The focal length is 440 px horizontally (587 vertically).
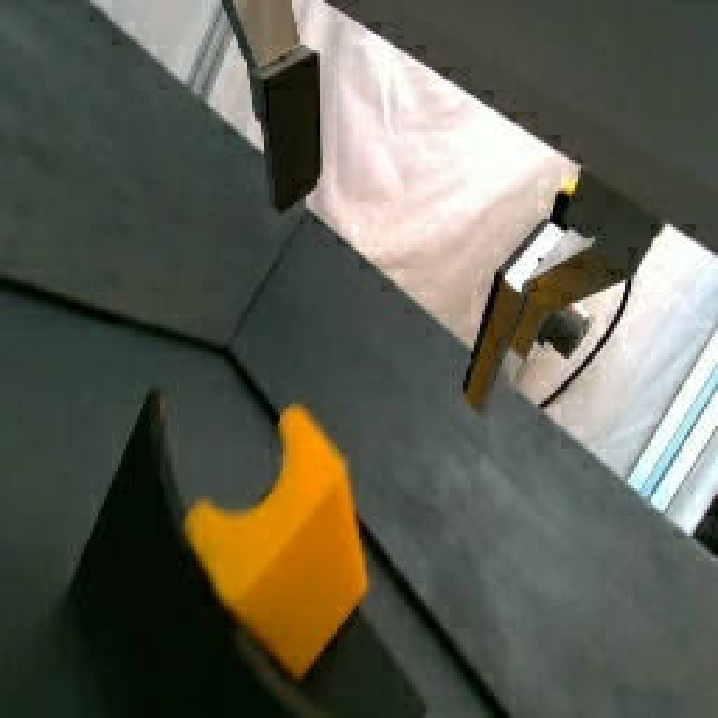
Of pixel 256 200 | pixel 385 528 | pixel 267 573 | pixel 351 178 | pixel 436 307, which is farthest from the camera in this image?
pixel 351 178

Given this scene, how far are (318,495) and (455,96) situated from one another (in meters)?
0.626

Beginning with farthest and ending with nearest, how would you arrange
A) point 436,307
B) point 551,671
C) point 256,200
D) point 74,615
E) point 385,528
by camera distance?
point 436,307 > point 256,200 > point 385,528 > point 551,671 > point 74,615

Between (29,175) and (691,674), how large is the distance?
0.548m

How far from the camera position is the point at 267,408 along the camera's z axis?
434mm

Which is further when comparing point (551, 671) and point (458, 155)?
point (458, 155)

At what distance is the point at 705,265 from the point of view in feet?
1.505

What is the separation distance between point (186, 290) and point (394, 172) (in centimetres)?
36.0

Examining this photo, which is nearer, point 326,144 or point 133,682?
point 133,682

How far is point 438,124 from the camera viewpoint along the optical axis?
0.646 m

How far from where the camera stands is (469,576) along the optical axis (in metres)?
0.340

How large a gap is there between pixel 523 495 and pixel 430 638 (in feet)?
0.416

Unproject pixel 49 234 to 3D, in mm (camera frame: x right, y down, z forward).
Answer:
(-228, -72, 328)

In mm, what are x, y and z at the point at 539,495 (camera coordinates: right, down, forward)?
(164, 87, 380)

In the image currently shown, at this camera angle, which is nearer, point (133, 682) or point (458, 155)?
point (133, 682)

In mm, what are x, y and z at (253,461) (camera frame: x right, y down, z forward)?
(-77, 60, 351)

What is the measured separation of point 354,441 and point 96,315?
23.4cm

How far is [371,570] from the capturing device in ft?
1.115

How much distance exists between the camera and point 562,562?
34.8 cm

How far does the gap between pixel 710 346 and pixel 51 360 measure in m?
0.585

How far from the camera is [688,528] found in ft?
1.392

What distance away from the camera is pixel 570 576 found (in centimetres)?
34.2

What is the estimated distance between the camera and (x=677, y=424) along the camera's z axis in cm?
44.1
